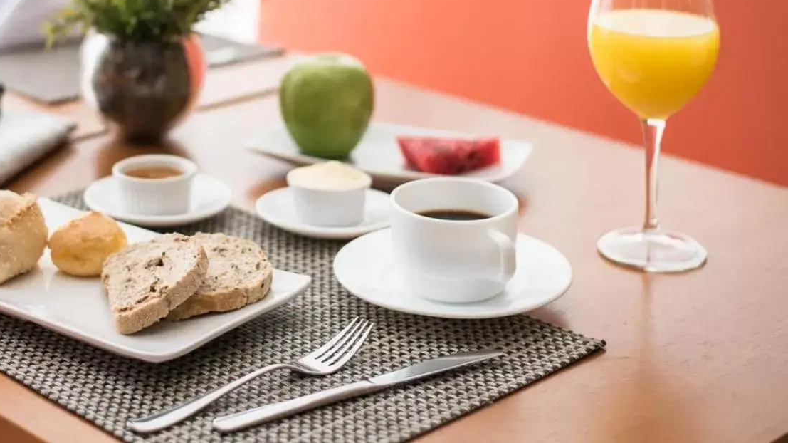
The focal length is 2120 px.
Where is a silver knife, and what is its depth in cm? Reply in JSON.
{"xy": [351, 389], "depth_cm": 119.7}
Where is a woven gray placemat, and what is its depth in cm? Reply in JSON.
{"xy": [9, 66], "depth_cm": 182.9}
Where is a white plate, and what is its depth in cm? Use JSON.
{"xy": [79, 295], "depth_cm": 130.1}
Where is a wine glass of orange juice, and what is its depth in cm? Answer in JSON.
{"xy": [651, 79], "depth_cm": 140.0}
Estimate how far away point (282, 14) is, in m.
2.47
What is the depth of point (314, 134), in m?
1.56
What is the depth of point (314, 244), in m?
1.41
